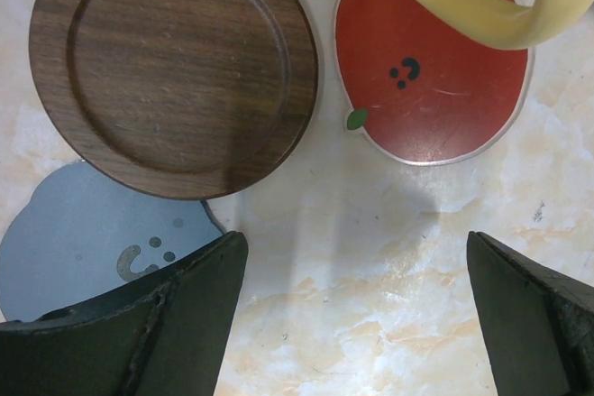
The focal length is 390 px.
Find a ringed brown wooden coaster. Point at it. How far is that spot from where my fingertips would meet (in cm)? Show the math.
Where the fingertips would meet: pixel (354, 243), depth ≈ 14.9 cm
Ringed brown wooden coaster: pixel (174, 60), depth ≈ 12.8 cm
Ahead = object depth - fingertip depth = 12.8 - 14.9 = -2.1 cm
Right of the fingertips ≈ -6.0 cm
Down from the fingertips ≈ -6.3 cm
Total distance = √(ahead² + right² + down²) = √((-2.1)² + (-6.0)² + (-6.3)²) = 8.9 cm
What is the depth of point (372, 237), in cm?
16.4
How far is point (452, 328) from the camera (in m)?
0.182
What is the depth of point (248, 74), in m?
0.134
